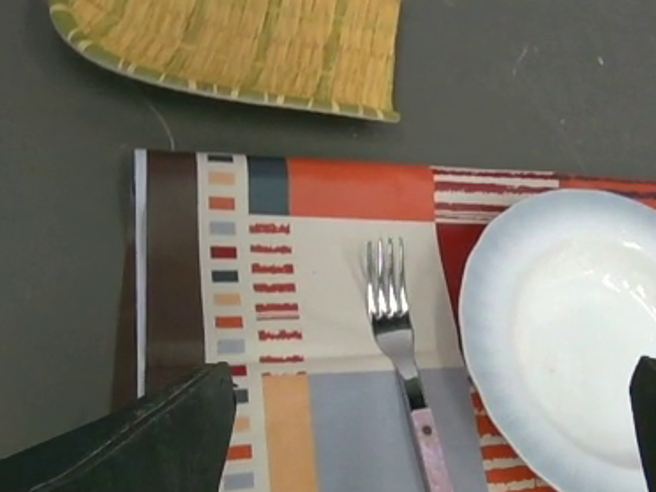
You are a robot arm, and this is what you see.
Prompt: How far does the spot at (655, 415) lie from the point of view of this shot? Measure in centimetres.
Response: 12.3cm

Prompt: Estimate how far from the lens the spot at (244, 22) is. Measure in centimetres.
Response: 47.8cm

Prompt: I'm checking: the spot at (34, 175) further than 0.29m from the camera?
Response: Yes

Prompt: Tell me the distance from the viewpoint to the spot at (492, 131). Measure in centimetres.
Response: 49.1cm

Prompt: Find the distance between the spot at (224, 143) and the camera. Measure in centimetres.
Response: 43.2cm

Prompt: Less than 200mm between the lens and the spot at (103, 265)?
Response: No

